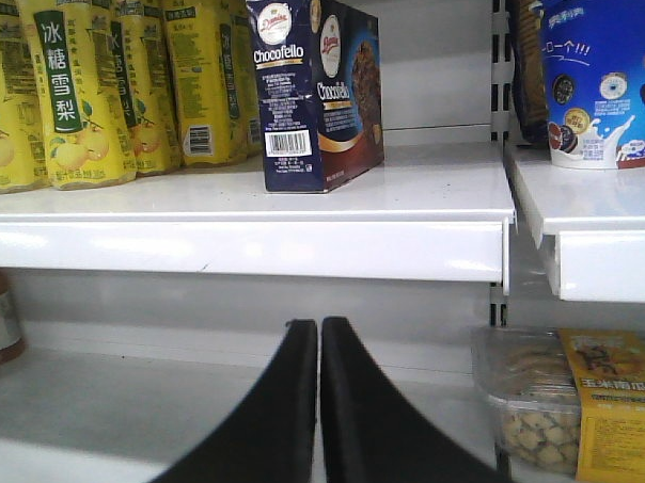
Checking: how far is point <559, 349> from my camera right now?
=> approx. 54.5 centimeters
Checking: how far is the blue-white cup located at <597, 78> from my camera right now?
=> approx. 31.8 centimeters
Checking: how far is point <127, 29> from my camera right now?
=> approx. 45.1 centimeters
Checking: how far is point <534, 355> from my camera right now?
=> approx. 53.8 centimeters
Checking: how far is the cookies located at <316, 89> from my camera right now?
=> approx. 31.7 centimeters
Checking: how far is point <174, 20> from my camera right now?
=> approx. 49.5 centimeters
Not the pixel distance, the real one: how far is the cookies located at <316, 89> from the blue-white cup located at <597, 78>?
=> approx. 16.9 centimeters
